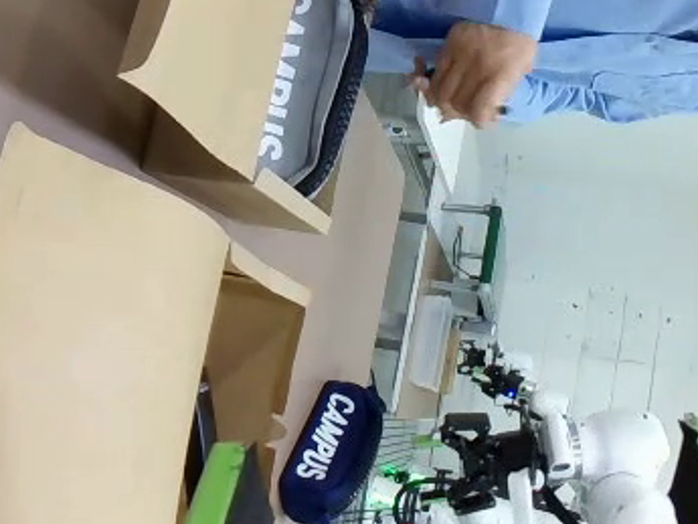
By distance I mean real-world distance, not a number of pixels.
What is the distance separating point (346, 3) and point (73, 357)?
0.423m

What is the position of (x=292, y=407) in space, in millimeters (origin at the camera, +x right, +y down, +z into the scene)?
(-71, 176, 879)

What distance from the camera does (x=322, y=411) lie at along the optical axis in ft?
3.157

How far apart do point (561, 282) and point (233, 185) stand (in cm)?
328.8

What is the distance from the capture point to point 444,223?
7.418ft

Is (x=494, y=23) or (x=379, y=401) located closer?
(x=494, y=23)

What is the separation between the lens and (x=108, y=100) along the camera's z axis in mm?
441

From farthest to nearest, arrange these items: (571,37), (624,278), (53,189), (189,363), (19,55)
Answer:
1. (624,278)
2. (571,37)
3. (189,363)
4. (19,55)
5. (53,189)

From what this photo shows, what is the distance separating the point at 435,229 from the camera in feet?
7.204

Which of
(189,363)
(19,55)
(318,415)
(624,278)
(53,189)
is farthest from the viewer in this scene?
(624,278)

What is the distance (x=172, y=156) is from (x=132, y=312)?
165mm

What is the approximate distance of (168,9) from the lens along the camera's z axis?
1.017ft

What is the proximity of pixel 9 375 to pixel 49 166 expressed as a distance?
86 mm

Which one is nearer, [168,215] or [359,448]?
[168,215]

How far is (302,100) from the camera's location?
1.919 ft

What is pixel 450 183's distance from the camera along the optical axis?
1.888m

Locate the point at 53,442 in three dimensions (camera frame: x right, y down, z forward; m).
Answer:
(-0.131, 0.078, 0.298)

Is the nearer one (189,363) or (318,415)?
(189,363)

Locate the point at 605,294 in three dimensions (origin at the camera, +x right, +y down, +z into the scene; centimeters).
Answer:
(128.2, 16.4, 351.5)

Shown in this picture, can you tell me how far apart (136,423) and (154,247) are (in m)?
0.091

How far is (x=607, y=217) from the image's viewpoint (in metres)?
3.571

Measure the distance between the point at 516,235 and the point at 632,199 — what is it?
2.088 ft

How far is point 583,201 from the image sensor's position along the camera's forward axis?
3601 mm
